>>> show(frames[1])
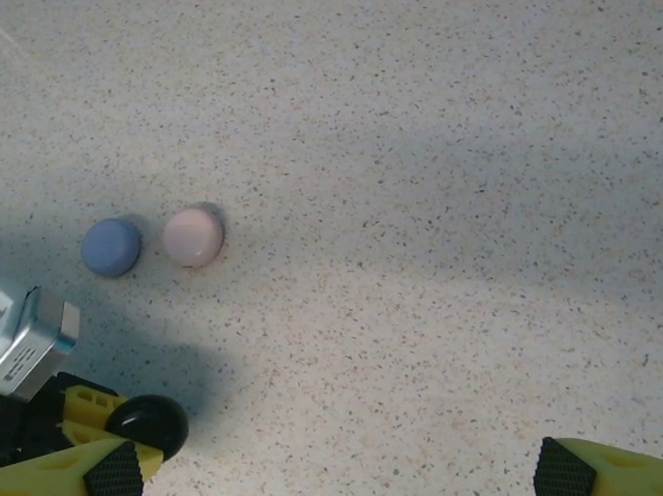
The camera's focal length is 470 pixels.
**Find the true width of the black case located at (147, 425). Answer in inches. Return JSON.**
{"result_in": 1.1}

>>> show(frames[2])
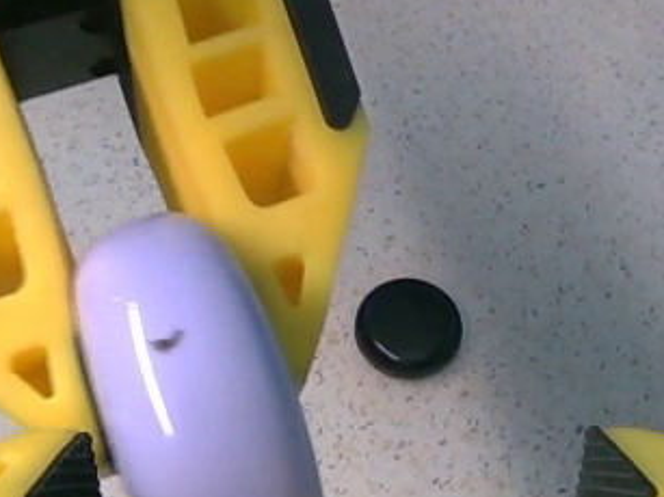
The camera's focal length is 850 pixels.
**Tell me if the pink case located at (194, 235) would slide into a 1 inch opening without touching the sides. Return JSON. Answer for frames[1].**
{"result": false}

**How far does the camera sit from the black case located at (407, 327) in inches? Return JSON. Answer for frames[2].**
{"result_in": 15.1}

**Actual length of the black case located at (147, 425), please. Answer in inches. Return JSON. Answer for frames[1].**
{"result_in": 1.7}

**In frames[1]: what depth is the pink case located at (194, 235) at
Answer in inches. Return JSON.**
{"result_in": 14.1}

